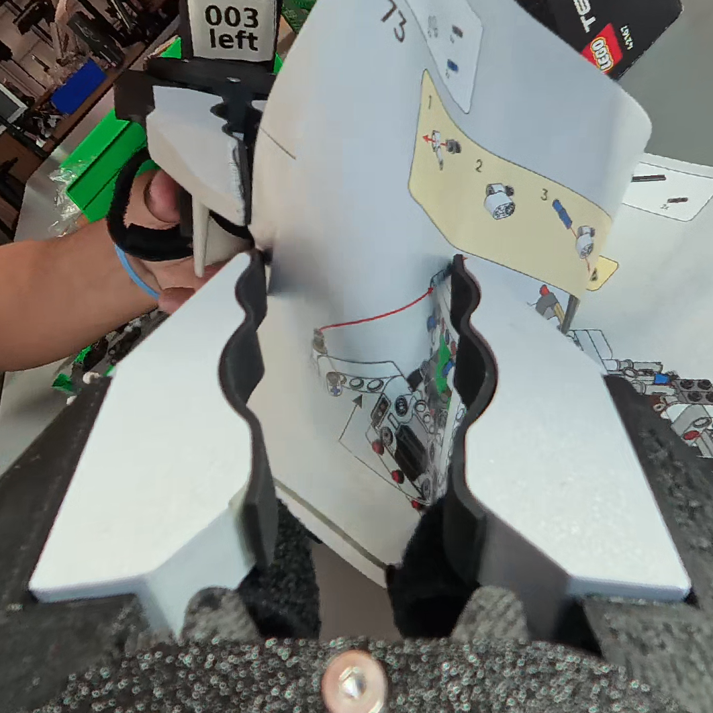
- pixel column 658, row 86 compared to pixel column 478, row 173, nearer: Pixel column 478, row 173
- nearer of pixel column 125, row 221 and pixel column 450, row 124: Pixel column 450, row 124
- nearer the camera, pixel column 427, row 18 or pixel column 653, row 291: Pixel column 427, row 18
- sensor-to-pixel column 158, row 315 distance: 47.2 cm
